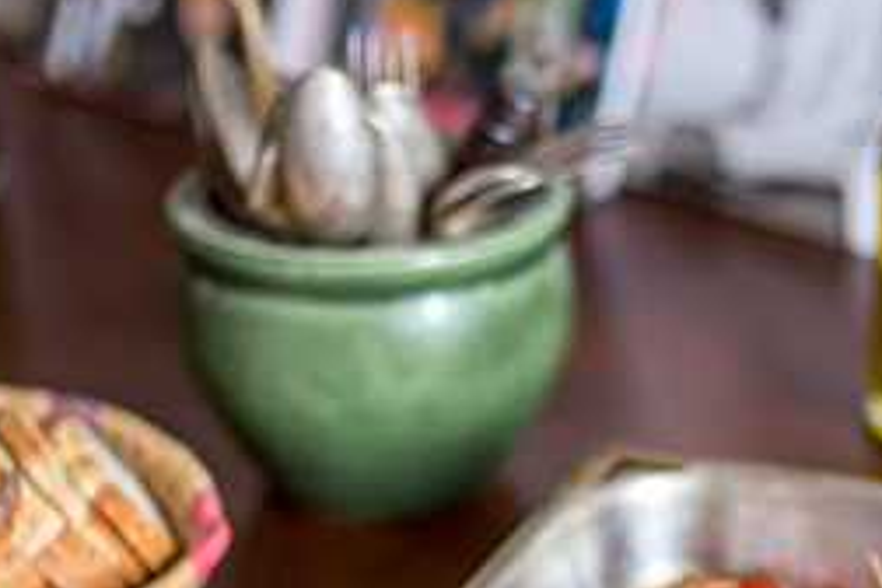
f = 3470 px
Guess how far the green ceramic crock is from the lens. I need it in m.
1.28

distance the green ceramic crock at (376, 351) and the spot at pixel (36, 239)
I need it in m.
0.43

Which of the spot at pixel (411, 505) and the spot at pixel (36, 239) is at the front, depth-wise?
spot at pixel (411, 505)

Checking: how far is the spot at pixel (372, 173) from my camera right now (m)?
1.24

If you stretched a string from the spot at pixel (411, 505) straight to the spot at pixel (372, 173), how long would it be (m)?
0.16

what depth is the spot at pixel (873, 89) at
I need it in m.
1.55

